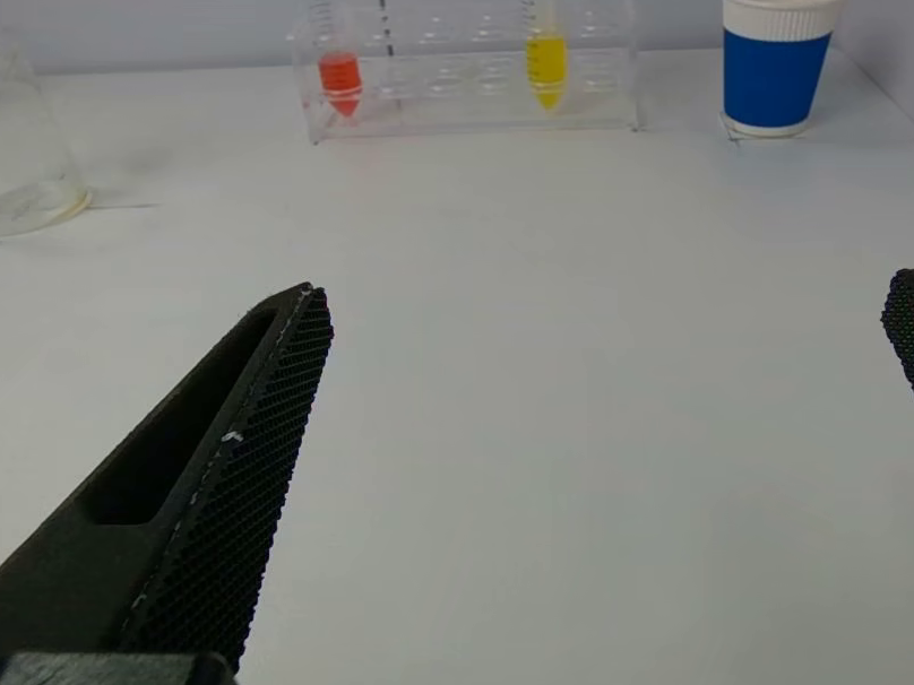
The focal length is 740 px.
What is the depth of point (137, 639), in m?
0.066
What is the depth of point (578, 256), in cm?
40.0
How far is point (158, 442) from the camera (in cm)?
8.7
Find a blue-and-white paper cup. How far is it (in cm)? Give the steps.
Location: (778, 6)
Edge pixels: (724, 54), (825, 54)
Span in the image = 825 - 724 = 101 px
Real span: about 6.3 cm
Depth = focal length * real span / span in the image = 740 * 6.3 / 101 = 46.2 cm
